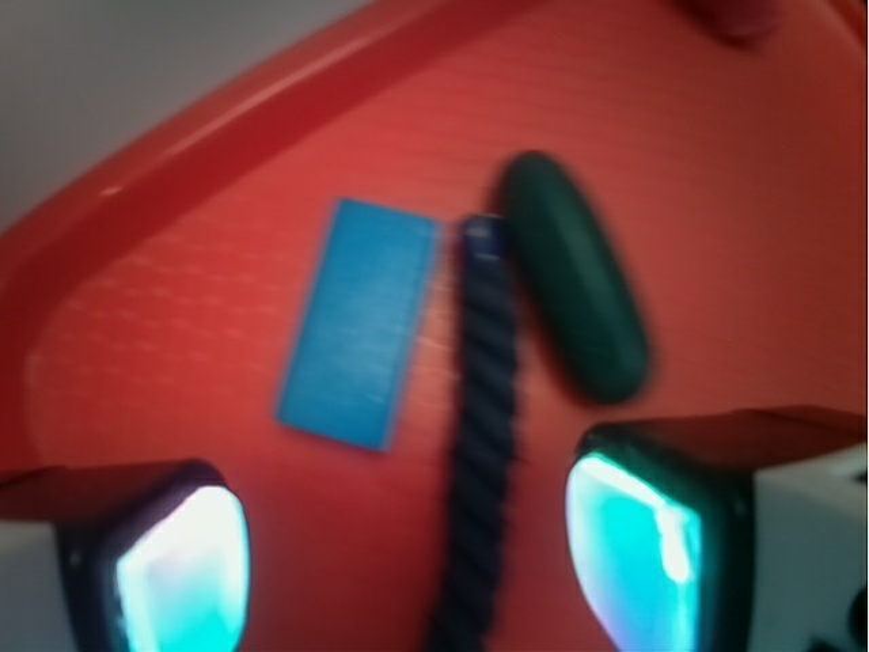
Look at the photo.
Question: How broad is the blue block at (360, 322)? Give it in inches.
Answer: 1.1in.

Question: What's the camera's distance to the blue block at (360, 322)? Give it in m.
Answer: 0.115m.

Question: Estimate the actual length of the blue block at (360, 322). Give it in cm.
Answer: 6.1cm.

